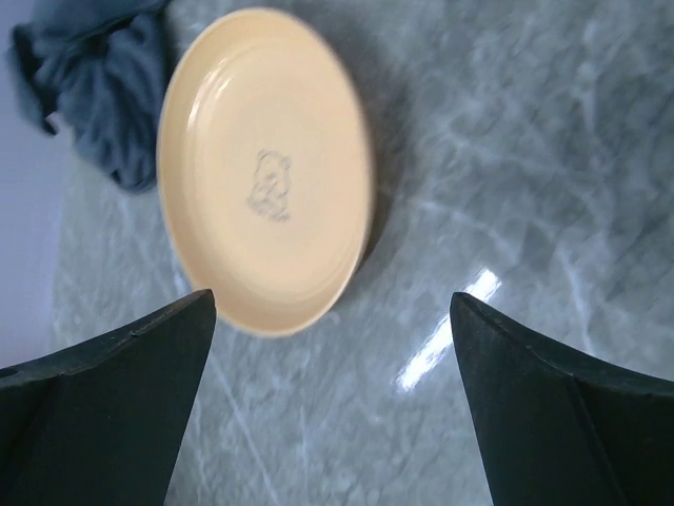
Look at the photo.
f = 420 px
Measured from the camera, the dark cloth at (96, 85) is 34 cm away.
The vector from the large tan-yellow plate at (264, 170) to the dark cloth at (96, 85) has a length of 19 cm.
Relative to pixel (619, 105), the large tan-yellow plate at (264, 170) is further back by 12 cm.
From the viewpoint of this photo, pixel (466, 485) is 23 cm away.
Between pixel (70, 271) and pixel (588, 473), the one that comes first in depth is pixel (588, 473).
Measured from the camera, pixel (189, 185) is 32 cm away.
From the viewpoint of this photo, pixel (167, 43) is 33 cm away.
